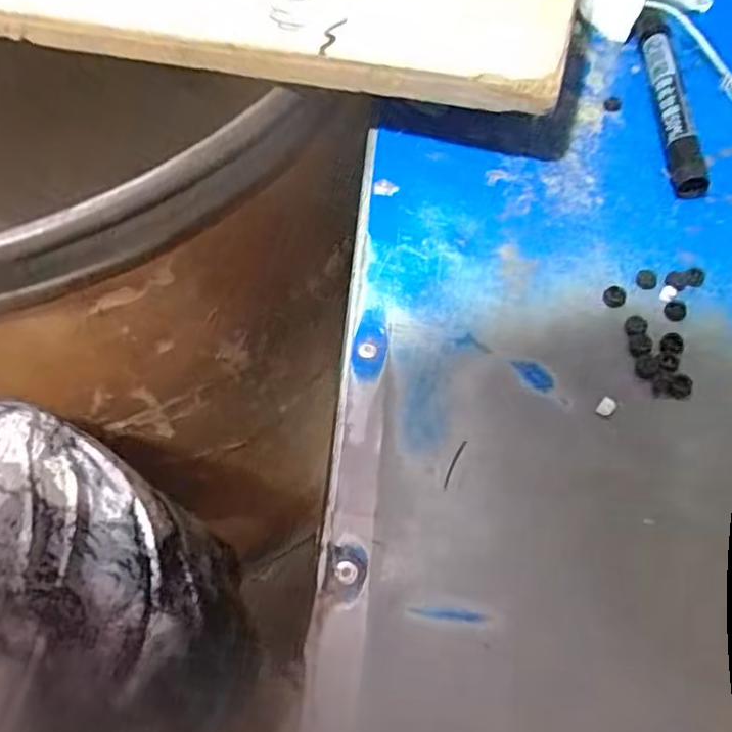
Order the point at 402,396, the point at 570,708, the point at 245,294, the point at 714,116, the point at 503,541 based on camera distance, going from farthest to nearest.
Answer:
the point at 245,294 > the point at 714,116 > the point at 402,396 > the point at 503,541 > the point at 570,708

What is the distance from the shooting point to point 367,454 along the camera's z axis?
224 mm

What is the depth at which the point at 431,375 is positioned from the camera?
241mm

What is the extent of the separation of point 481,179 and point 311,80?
8.7cm

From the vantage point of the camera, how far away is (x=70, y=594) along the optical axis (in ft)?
0.947

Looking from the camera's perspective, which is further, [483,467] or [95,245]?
[95,245]

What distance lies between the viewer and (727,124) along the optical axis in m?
0.308

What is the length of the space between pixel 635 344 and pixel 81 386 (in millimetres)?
274

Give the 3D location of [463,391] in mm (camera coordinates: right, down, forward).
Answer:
(37, 9, 240)

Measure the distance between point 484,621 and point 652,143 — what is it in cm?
23.1

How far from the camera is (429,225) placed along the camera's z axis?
279 millimetres

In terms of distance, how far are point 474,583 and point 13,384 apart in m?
0.250

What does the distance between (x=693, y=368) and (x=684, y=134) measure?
0.118m

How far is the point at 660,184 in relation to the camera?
0.952ft

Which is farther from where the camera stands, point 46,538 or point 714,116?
point 714,116

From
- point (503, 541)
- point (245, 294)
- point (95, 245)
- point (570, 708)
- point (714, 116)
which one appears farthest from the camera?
point (245, 294)

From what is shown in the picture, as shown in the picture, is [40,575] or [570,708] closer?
[570,708]

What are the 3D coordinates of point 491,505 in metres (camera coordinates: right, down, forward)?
(0.043, 0.048, 0.217)

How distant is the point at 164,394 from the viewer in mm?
383

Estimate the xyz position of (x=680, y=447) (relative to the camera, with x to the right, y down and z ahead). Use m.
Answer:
(0.113, 0.029, 0.230)

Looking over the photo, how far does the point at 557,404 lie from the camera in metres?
0.238

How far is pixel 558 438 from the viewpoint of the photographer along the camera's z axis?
0.230 m

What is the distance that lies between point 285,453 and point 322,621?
1.161ft
